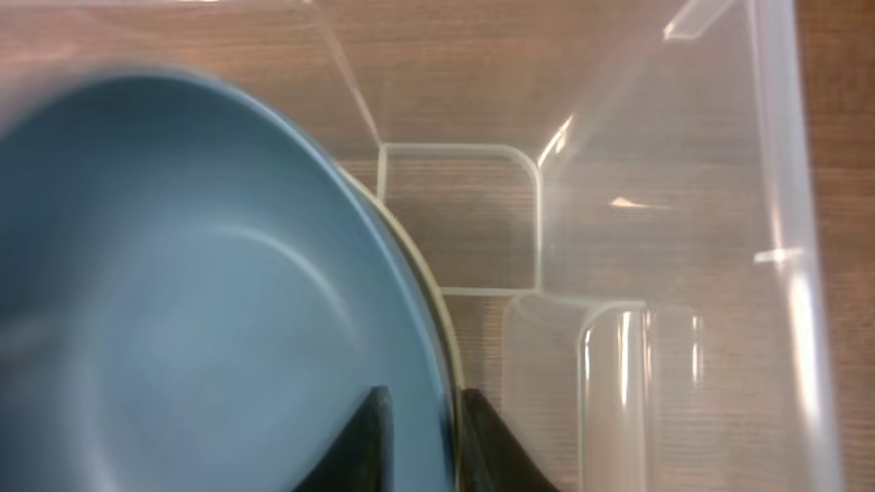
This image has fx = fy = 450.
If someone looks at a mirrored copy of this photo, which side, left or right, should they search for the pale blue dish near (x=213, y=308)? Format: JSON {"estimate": "right"}
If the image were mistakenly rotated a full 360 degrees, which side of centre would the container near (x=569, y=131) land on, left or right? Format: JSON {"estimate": "right"}
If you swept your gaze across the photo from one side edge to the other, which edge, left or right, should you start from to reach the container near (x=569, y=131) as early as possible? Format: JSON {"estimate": "right"}
